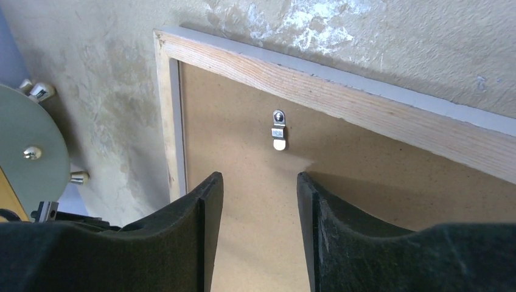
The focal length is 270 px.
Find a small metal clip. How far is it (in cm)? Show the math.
Pixel: (278, 115)
Endpoints: (277, 109), (279, 150)
Size in the image = sqrt((279 - 277)^2 + (150 - 109)^2) = 41 px
True size ≈ 2.5 cm
Distance from the camera = focal length * true size / size in the image = 270 * 2.5 / 41 = 16.5 cm
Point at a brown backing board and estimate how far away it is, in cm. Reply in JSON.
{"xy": [409, 185], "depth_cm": 12.5}
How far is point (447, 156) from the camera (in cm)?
10.3
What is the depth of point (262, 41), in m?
0.15
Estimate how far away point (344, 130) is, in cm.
13.4
